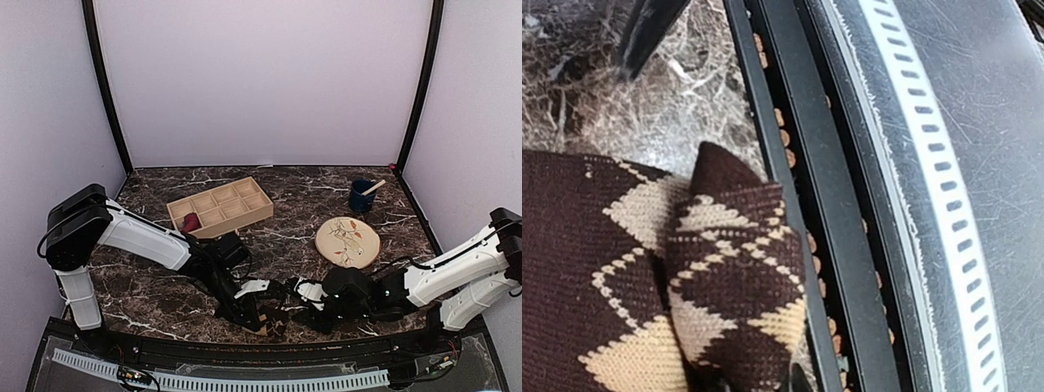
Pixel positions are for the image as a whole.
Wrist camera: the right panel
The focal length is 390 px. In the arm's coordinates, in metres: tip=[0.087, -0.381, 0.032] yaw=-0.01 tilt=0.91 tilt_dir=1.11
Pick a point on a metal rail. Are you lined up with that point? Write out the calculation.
Metal rail: pixel (941, 184)
Going straight down, the gripper lands at: (724, 368)
Error right in the image: about 0.119 m
Error up in the image: about 0.076 m
Image right, in the arm's axes = (cos(yaw), sin(yaw)) = (cos(-0.01), sin(-0.01)) = (1.000, -0.010)
Image up, in the arm's axes = (-sin(yaw), cos(yaw)) = (0.010, 1.000)
Move = error right * image right + error up * image up = 0.119 * (1.000, -0.010) + 0.076 * (0.010, 1.000) = (0.120, 0.075) m
New position = tip + move = (0.087, -0.381) + (0.120, 0.075) = (0.207, -0.306) m
Distance to move = sqrt(0.120^2 + 0.075^2) = 0.142 m
Lined up (within 0.02 m)? 0.142 >= 0.02, so no
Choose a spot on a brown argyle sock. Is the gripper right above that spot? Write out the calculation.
Brown argyle sock: pixel (591, 287)
Going straight down, the gripper lands at: (724, 368)
Error right in the image: about -0.042 m
Error up in the image: about 0.022 m
Image right, in the arm's axes = (cos(yaw), sin(yaw)) = (cos(-0.01), sin(-0.01)) = (1.000, -0.010)
Image up, in the arm's axes = (-sin(yaw), cos(yaw)) = (0.010, 1.000)
Move = error right * image right + error up * image up = -0.042 * (1.000, -0.010) + 0.022 * (0.010, 1.000) = (-0.042, 0.022) m
New position = tip + move = (0.087, -0.381) + (-0.042, 0.022) = (0.045, -0.359) m
Distance to move = sqrt((-0.042)^2 + 0.022^2) = 0.047 m
Lined up (within 0.02 m)? 0.047 >= 0.02, so no
